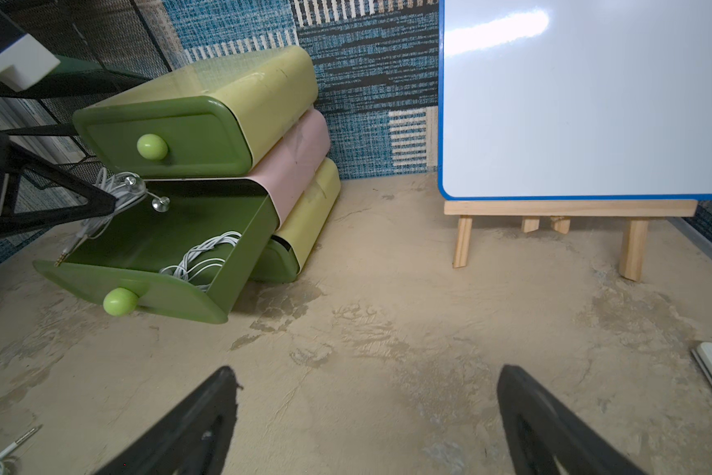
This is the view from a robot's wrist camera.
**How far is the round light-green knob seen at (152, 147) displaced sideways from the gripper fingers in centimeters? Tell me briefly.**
21.7 cm to the left, roughly.

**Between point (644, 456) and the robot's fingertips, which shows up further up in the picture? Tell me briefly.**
The robot's fingertips are further up in the picture.

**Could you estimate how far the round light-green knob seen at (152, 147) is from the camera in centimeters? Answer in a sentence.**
The camera is 27.5 cm from the round light-green knob seen at (152, 147).

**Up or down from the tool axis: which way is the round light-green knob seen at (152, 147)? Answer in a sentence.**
To aim directly at the round light-green knob seen at (152, 147), the end effector must shift, in its own frame, up.

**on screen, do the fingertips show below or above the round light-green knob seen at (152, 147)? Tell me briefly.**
The fingertips appear below the round light-green knob seen at (152, 147) in the 2D image.

